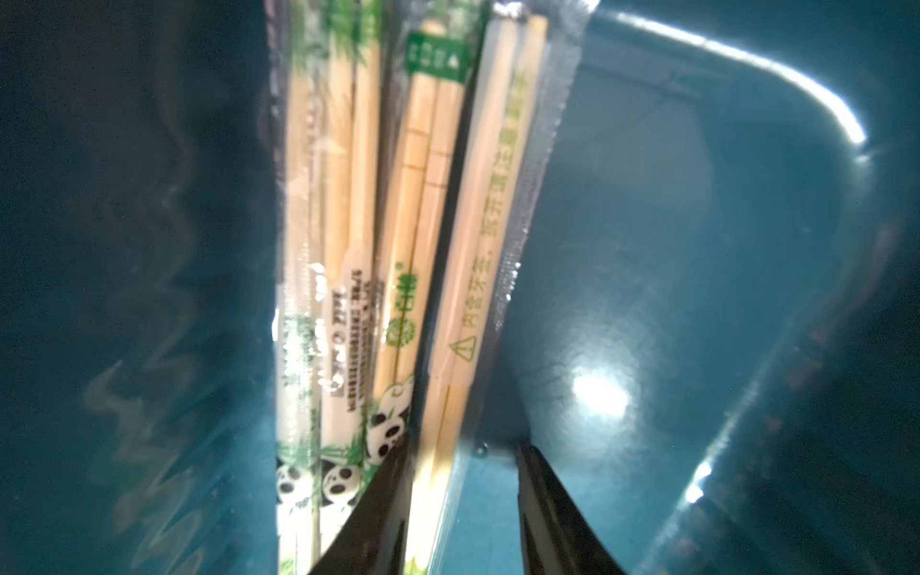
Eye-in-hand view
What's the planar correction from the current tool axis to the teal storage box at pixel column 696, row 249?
right by 5.5 centimeters, then up by 6.1 centimeters
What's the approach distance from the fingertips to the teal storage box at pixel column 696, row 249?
about 0.8 centimeters
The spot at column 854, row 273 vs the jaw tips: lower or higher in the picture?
higher
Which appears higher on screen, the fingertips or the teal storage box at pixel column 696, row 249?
the teal storage box at pixel column 696, row 249
